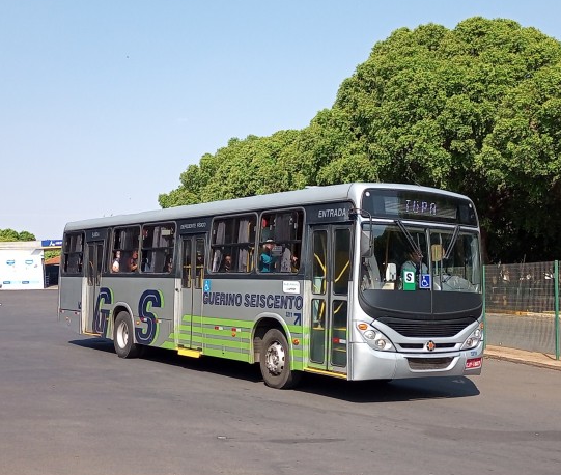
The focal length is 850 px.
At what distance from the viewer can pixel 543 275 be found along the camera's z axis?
19431 millimetres

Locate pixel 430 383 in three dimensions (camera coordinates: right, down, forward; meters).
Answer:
(2.67, 2.59, 15.13)

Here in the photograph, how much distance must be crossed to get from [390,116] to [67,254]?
1496 centimetres

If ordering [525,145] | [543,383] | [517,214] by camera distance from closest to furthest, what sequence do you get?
[543,383], [525,145], [517,214]

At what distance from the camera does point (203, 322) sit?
630 inches

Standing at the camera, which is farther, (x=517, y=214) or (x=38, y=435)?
(x=517, y=214)

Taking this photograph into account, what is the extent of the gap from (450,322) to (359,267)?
171 centimetres

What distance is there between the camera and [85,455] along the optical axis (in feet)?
27.7

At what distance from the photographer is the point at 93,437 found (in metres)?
9.49

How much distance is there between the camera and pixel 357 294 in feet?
39.8

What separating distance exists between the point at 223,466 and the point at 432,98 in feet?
83.5

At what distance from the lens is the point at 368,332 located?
12.1m

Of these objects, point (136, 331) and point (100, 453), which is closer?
point (100, 453)

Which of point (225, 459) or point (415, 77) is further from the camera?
point (415, 77)

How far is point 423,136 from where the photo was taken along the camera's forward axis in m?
31.0

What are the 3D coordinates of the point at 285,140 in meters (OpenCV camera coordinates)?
(0.33, -6.26, 54.90)

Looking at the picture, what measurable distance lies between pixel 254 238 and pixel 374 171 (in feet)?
59.7

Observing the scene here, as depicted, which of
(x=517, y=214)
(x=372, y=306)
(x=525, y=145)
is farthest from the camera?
(x=517, y=214)

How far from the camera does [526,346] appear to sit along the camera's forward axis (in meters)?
20.7

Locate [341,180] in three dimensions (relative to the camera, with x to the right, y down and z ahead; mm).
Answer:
(2426, -2242, 33738)

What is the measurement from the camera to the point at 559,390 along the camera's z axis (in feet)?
47.8

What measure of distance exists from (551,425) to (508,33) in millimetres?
27651

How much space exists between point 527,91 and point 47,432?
25.3m
